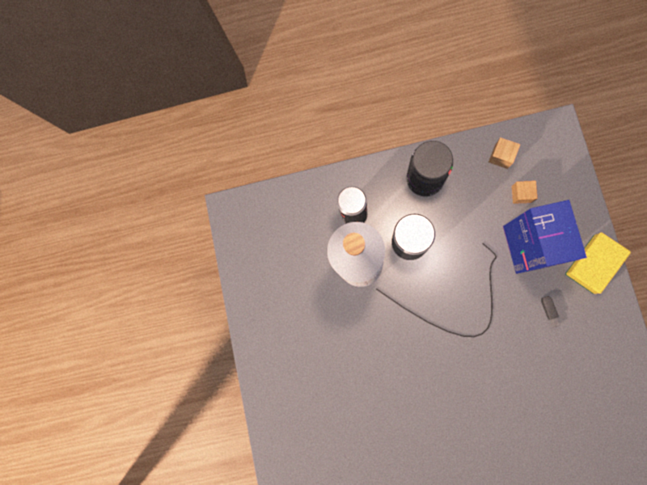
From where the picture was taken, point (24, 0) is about 128.5 cm away.
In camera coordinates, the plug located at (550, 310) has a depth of 87.3 cm.
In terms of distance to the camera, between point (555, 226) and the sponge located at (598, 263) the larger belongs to the sponge located at (598, 263).
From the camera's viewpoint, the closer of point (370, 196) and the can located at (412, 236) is the can located at (412, 236).
